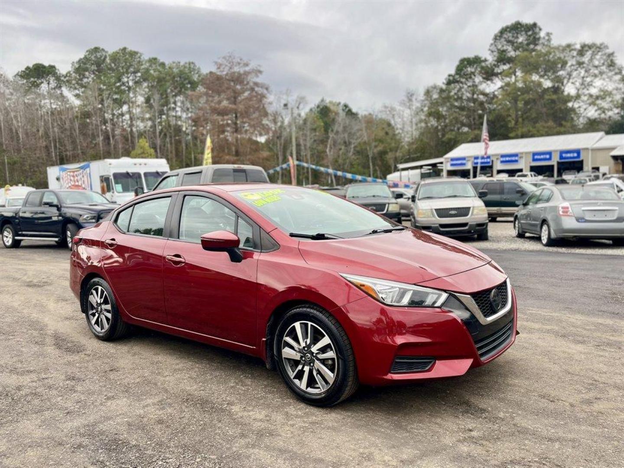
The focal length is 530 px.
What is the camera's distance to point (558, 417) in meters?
3.42

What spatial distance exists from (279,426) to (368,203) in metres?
13.9

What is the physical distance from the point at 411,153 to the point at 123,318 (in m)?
75.2

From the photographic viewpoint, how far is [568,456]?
2932 mm

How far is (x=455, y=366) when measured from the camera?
11.1 ft

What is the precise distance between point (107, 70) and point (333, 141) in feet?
109

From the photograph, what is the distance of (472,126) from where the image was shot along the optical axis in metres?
78.6

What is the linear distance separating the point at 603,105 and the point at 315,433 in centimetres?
7509

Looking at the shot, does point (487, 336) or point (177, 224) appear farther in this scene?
point (177, 224)

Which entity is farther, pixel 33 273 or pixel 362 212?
pixel 33 273

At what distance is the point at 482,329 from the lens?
3.51 metres

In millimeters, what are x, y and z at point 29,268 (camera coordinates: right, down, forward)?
(-5875, 707, 10953)

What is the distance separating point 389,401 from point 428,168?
64.2m

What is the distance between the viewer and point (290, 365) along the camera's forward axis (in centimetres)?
378

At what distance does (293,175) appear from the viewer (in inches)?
1388

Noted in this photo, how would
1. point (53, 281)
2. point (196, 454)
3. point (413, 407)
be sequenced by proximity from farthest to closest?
point (53, 281)
point (413, 407)
point (196, 454)

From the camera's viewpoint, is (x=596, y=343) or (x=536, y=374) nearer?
(x=536, y=374)

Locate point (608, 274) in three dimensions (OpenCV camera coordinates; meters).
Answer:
(4.66, 0.64, 8.27)

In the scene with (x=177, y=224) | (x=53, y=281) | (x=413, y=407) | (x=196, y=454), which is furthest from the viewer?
(x=53, y=281)

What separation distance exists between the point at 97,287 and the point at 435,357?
3.64 metres

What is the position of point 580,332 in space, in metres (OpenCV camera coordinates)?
(2.69, 0.98, 5.27)

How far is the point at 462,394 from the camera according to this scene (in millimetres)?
3816

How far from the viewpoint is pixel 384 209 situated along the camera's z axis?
16875 mm
